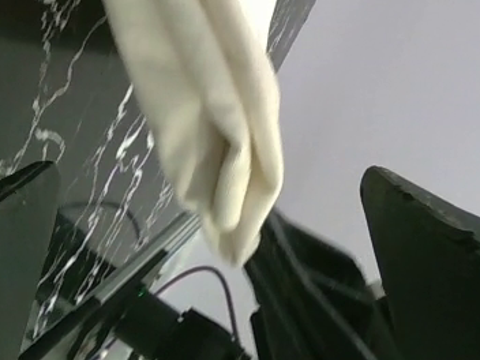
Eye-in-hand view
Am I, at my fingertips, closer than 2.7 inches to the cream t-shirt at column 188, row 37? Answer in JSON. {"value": true}
